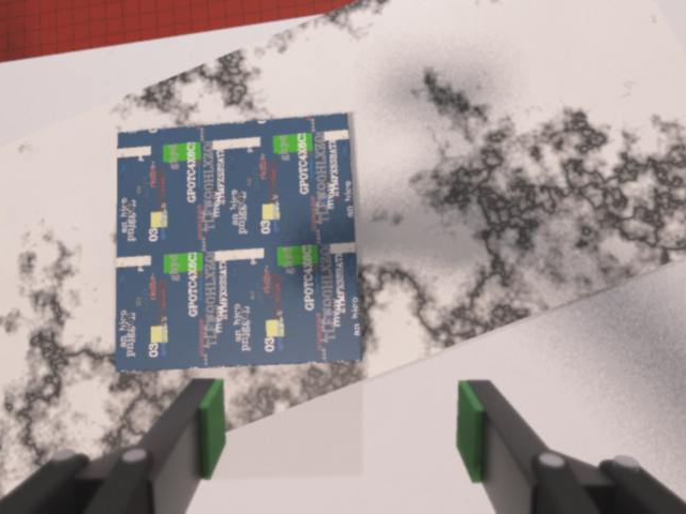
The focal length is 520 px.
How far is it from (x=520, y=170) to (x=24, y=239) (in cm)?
35.4

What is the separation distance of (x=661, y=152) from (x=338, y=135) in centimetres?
21.5

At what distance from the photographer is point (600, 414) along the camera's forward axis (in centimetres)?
33.0

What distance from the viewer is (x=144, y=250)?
0.33 meters

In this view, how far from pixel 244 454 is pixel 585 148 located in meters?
0.30

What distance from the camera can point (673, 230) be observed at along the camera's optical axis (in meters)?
0.34

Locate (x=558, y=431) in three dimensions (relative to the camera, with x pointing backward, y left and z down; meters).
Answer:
(-0.330, -0.135, 0.109)

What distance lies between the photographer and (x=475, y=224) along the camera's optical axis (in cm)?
35.0

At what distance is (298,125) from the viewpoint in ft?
1.10

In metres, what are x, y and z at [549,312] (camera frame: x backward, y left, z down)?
(-0.341, -0.133, 0.036)

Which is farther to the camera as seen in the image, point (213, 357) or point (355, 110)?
point (355, 110)

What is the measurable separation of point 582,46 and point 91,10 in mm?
1202

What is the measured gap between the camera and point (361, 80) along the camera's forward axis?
36.9 cm

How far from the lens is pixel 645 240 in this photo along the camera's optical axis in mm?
343

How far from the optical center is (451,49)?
369mm

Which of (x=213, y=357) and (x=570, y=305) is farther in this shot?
(x=570, y=305)
